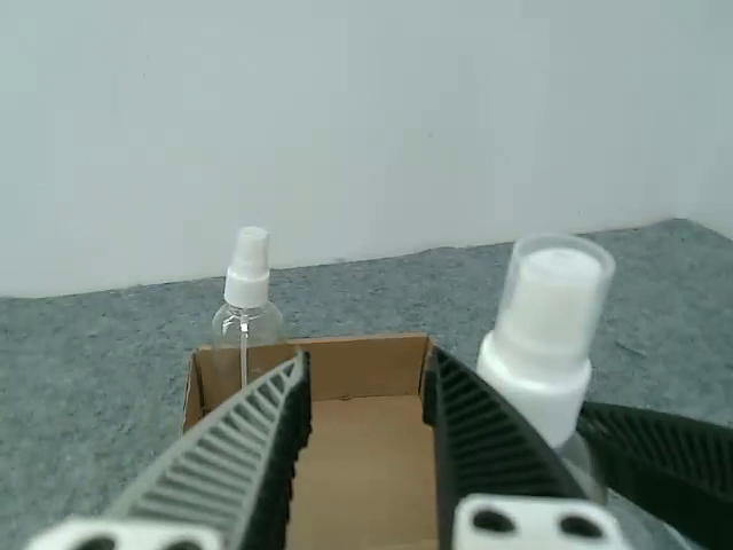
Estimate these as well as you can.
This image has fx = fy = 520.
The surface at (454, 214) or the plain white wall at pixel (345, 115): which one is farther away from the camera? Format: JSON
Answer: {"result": "surface at (454, 214)"}
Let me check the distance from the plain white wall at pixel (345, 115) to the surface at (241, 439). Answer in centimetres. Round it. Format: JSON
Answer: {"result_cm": 52}
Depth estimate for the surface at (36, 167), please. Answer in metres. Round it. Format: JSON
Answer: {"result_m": 0.51}
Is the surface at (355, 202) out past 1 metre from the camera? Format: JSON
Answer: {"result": false}
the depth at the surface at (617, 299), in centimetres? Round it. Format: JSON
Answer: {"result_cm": 62}
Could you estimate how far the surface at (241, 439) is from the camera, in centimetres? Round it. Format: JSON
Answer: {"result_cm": 10}
